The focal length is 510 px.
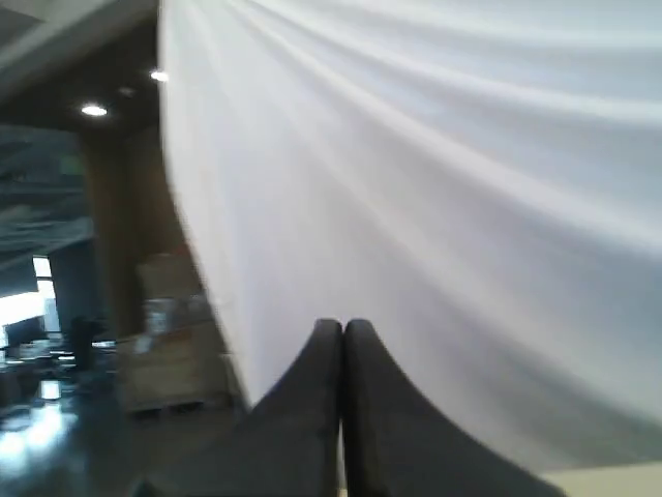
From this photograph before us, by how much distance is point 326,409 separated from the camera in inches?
3.08

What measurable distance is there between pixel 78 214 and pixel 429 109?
5260mm

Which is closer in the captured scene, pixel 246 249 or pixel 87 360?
pixel 246 249

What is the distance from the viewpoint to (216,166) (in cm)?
129.6

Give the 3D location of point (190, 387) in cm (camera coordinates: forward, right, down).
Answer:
(428.4, -116.4, 134.1)

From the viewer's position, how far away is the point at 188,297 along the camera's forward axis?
425.0 cm

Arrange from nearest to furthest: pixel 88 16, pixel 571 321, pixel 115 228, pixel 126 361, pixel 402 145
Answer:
1. pixel 571 321
2. pixel 402 145
3. pixel 88 16
4. pixel 126 361
5. pixel 115 228

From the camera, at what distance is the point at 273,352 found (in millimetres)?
1279

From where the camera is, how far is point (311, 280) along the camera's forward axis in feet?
4.04

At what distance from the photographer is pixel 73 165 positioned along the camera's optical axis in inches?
214.63

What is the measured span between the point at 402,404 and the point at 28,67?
5.50m

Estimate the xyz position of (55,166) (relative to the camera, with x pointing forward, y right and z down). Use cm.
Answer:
(560.3, -299.3, -66.4)

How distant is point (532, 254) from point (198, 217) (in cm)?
78.8

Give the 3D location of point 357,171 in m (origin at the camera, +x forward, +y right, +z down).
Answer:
(1.171, 0.063, -0.128)

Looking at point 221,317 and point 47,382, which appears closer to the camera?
point 221,317

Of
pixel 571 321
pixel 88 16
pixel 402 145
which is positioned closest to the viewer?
pixel 571 321

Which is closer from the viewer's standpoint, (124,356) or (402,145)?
(402,145)

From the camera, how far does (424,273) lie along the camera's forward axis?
3.726ft

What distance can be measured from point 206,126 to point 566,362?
987mm

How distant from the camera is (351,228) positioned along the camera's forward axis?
1188mm

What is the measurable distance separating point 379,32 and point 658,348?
2.783 ft

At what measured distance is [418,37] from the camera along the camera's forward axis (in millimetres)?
1099

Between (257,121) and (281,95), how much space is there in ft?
0.29
